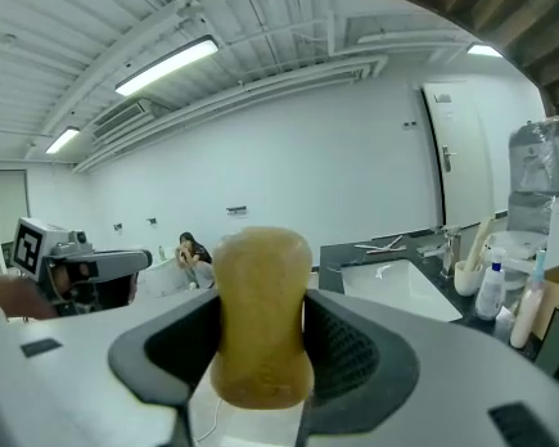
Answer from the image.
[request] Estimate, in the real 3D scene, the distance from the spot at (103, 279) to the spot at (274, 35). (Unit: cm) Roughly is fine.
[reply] Just about 248 centimeters.
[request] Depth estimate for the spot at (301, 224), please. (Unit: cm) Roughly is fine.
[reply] Approximately 269 centimeters.
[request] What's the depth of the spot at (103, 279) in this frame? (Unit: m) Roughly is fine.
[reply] The spot at (103, 279) sits about 0.17 meters away.
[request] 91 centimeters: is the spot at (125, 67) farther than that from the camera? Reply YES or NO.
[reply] YES
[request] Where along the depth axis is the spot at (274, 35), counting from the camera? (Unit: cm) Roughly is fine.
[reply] It's roughly 152 centimeters from the lens.
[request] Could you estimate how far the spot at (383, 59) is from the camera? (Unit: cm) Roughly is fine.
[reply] The depth is 165 centimeters.
